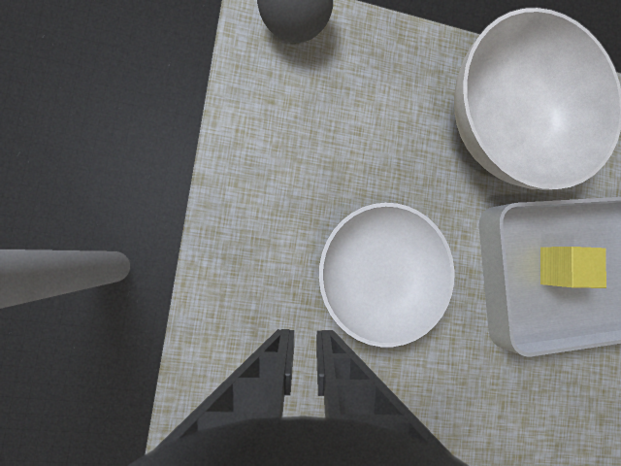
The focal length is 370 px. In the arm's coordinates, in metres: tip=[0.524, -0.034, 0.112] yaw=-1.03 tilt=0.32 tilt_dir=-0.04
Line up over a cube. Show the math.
Cube: at (573, 267)
Spot straight below the gripper: (272, 296)
Offset right in the image ≈ 0.240 m
Offset up in the image ≈ 0.026 m
Image right, in the arm's axes = (cos(yaw), sin(yaw)) = (cos(-1.03), sin(-1.03)) = (0.515, -0.857)
Image up, in the arm's axes = (-sin(yaw), cos(yaw)) = (0.857, 0.515)
Move = offset right × image right + offset up × image up = 0.240 × (0.515, -0.857) + 0.026 × (0.857, 0.515) = (0.146, -0.192) m
Target = tip + move = (0.524, -0.034) + (0.146, -0.192) = (0.670, -0.226) m
Length of the move = √(0.146² + (-0.192)²) = 0.241 m
Lined up before the move (within 0.02 m)? 0.241 ≥ 0.02, so no
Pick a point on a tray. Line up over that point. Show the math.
Tray: at (544, 305)
Spot straight below the gripper: (272, 296)
Offset right in the image ≈ 0.242 m
Offset up in the image ≈ -0.009 m
Image right, in the arm's axes = (cos(yaw), sin(yaw)) = (cos(-1.03), sin(-1.03)) = (0.515, -0.857)
Image up, in the arm's axes = (-sin(yaw), cos(yaw)) = (0.857, 0.515)
Move = offset right × image right + offset up × image up = 0.242 × (0.515, -0.857) + (-0.009) × (0.857, 0.515) = (0.117, -0.212) m
Target = tip + move = (0.524, -0.034) + (0.117, -0.212) = (0.641, -0.246) m
Length of the move = √(0.117² + (-0.212)²) = 0.242 m
Lined up before the move (within 0.02 m)? 0.242 ≥ 0.02, so no
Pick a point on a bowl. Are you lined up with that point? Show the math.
Bowl: at (386, 275)
Spot straight below the gripper: (272, 296)
Offset right in the image ≈ 0.092 m
Offset up in the image ≈ 0.017 m
Image right, in the arm's axes = (cos(yaw), sin(yaw)) = (cos(-1.03), sin(-1.03)) = (0.515, -0.857)
Image up, in the arm's axes = (-sin(yaw), cos(yaw)) = (0.857, 0.515)
Move = offset right × image right + offset up × image up = 0.092 × (0.515, -0.857) + 0.017 × (0.857, 0.515) = (0.062, -0.070) m
Target = tip + move = (0.524, -0.034) + (0.062, -0.070) = (0.586, -0.104) m
Length of the move = √(0.062² + (-0.070)²) = 0.094 m
Lined up (within 0.02 m)? 0.094 ≥ 0.02, so no
